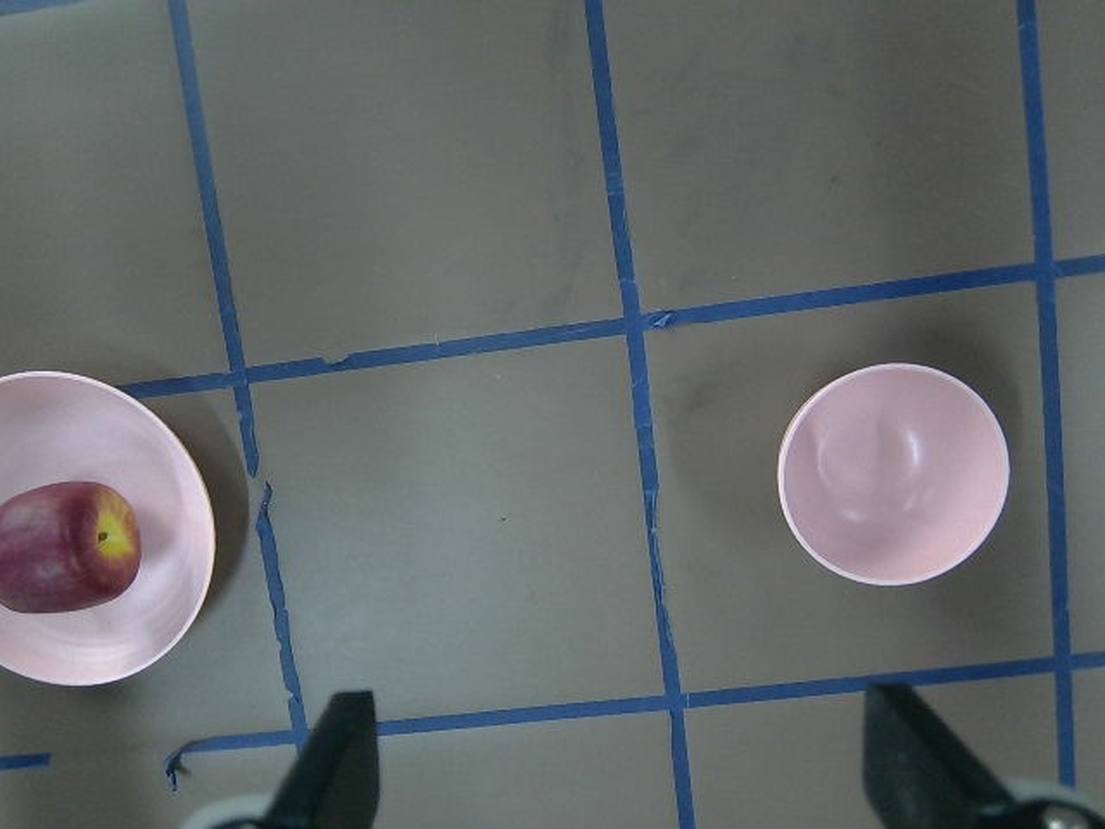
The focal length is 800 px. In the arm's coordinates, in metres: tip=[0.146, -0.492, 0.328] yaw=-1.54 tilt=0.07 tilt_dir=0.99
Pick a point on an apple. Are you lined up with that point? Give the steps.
Apple: pixel (71, 544)
Going straight down, the gripper lands at: (611, 477)
Error right in the picture ≈ -0.293 m
Error up in the picture ≈ -0.023 m
Picture right, in the arm's axes = (cos(yaw), sin(yaw)) = (cos(-1.54), sin(-1.54)) = (0.031, -1.000)
Picture up, in the arm's axes = (-sin(yaw), cos(yaw)) = (1.000, 0.031)
Move = error right × picture right + error up × picture up = -0.293 × (0.031, -1.000) + (-0.023) × (1.000, 0.031) = (-0.032, 0.292) m
Target = tip + move = (0.146, -0.492) + (-0.032, 0.292) = (0.114, -0.200) m
Length of the move = √((-0.032)² + 0.292²) = 0.294 m
Lined up (within 0.02 m)? 0.294 ≥ 0.02, so no
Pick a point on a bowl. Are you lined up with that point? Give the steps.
Bowl: pixel (891, 456)
Going straight down, the gripper lands at: (611, 477)
Error right in the picture ≈ 0.163 m
Error up in the picture ≈ 0.011 m
Picture right, in the arm's axes = (cos(yaw), sin(yaw)) = (cos(-1.54), sin(-1.54)) = (0.031, -1.000)
Picture up, in the arm's axes = (-sin(yaw), cos(yaw)) = (1.000, 0.031)
Move = error right × picture right + error up × picture up = 0.163 × (0.031, -1.000) + 0.011 × (1.000, 0.031) = (0.016, -0.163) m
Target = tip + move = (0.146, -0.492) + (0.016, -0.163) = (0.162, -0.655) m
Length of the move = √(0.016² + (-0.163)²) = 0.164 m
Lined up (within 0.02 m)? 0.164 ≥ 0.02, so no
